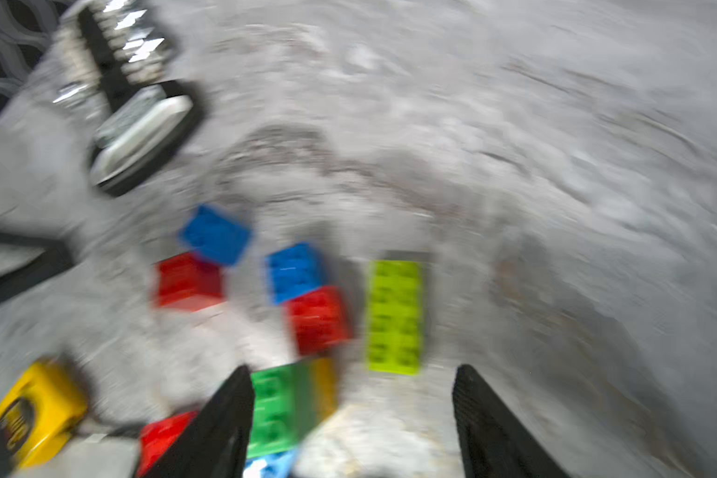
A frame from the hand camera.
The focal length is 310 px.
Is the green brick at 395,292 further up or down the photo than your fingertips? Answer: The green brick at 395,292 is further up in the photo.
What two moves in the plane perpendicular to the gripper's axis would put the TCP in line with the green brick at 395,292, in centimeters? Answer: The gripper should go 2.4cm to the right and 4.9cm down.
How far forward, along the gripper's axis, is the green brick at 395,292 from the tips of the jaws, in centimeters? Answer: 9.7cm more.
